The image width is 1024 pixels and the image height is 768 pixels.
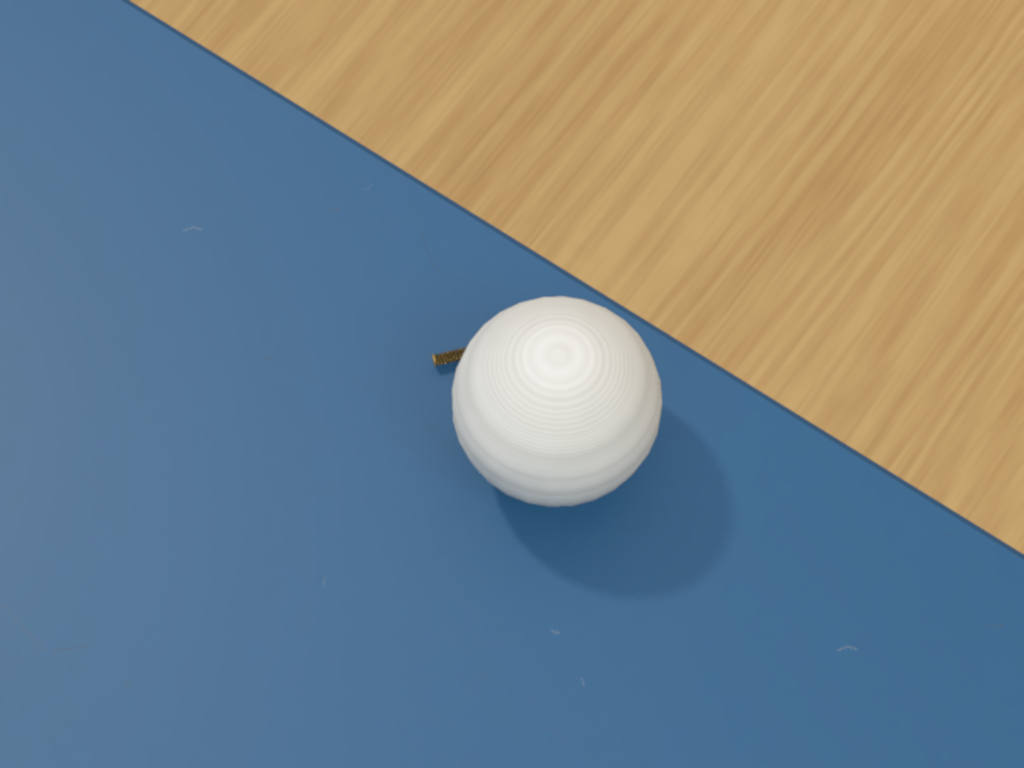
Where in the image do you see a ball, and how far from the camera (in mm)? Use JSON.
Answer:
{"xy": [556, 401], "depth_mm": 550}

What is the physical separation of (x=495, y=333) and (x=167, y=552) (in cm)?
8.5

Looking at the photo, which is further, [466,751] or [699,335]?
[699,335]

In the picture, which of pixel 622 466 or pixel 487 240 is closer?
pixel 622 466

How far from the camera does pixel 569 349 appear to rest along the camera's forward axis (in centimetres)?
55.3

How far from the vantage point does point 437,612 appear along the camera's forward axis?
0.575 metres

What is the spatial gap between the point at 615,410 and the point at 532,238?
1.014m

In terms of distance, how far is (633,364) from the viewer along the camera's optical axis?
0.558m

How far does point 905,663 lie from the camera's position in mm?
570

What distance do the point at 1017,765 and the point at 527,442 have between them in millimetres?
120

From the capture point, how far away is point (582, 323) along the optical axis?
1.830 ft

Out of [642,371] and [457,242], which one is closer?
[642,371]

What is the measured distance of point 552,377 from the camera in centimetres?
55.1

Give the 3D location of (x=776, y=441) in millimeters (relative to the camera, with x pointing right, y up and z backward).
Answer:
(57, -12, -592)

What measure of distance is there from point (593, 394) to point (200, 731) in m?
0.106

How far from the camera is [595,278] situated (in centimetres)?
155.2

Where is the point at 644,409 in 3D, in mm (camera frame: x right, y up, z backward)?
(27, -5, -559)

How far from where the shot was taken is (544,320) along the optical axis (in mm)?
558
